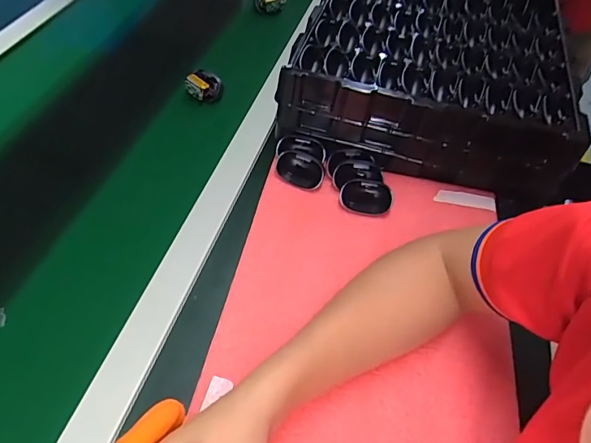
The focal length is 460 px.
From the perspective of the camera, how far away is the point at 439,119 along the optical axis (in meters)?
0.52

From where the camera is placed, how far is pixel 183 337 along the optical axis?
0.42 metres

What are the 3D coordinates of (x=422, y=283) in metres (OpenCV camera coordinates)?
(0.107, 0.052, 0.390)

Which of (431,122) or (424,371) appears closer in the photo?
(424,371)

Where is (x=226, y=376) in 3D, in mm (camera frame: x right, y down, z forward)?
(-60, 134, 392)

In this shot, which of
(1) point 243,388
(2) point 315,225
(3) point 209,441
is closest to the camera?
(3) point 209,441

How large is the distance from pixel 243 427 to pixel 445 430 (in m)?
0.18

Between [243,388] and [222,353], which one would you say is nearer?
[243,388]

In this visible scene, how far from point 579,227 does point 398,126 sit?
10.68 inches

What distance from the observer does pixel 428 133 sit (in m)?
0.53

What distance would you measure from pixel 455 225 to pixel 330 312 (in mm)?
247

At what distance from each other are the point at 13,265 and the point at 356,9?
91.5 cm

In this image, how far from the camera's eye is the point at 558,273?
12.05 inches

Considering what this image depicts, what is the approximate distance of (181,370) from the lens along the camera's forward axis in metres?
0.40

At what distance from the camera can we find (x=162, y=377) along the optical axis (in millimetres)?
390

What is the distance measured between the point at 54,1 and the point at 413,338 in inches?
37.11

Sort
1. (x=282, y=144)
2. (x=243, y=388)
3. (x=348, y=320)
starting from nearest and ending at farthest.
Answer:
1. (x=243, y=388)
2. (x=348, y=320)
3. (x=282, y=144)

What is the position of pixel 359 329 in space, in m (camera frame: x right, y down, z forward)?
(0.051, 0.086, 0.370)

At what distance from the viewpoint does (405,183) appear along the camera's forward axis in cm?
56.8

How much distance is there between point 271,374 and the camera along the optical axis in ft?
1.09

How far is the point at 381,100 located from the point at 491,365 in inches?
11.70

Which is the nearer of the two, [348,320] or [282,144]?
[348,320]

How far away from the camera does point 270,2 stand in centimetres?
88.7
